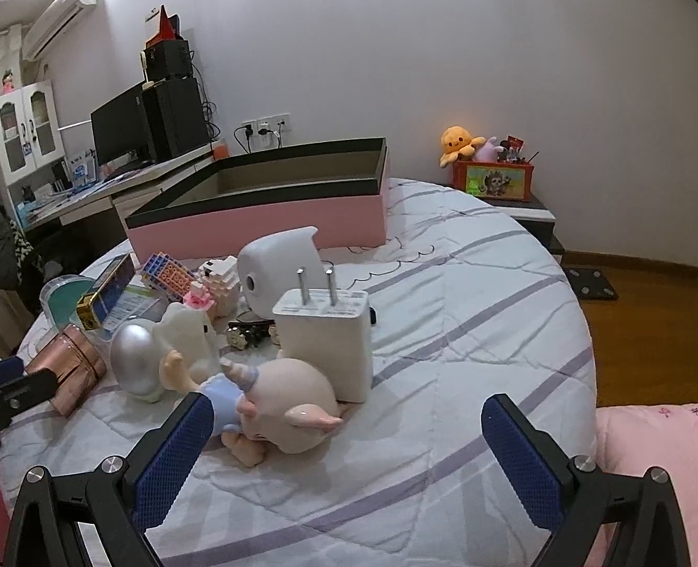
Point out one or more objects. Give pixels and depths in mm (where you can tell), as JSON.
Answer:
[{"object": "copper canister", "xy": [68, 374]}, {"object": "white charger", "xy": [326, 345], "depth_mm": 131}, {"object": "bed", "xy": [456, 314], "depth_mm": 183}, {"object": "pink box", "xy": [258, 220], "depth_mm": 269}, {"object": "unicorn doll", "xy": [284, 407], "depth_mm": 108}]

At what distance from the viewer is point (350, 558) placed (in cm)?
8.0

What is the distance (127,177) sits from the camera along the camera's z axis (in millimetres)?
1090

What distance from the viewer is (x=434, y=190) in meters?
0.374

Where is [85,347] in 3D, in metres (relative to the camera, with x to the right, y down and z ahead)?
(-0.173, 0.038, 0.156)

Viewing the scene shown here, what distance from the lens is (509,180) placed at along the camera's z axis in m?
1.123

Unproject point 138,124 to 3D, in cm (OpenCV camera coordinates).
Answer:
(-107.9, -84.8, 125.3)

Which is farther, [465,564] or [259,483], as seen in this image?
[259,483]

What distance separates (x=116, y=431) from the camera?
12.9 centimetres

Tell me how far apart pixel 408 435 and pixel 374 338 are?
0.208 ft

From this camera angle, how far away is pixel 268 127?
4.425ft

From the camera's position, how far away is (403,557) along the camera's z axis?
0.257 feet

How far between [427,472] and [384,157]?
311 mm

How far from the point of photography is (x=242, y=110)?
1.316 m

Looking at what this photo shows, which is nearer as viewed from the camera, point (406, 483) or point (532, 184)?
point (406, 483)

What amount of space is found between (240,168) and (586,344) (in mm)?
498

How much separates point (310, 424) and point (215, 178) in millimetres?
472

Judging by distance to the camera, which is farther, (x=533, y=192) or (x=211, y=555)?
(x=533, y=192)
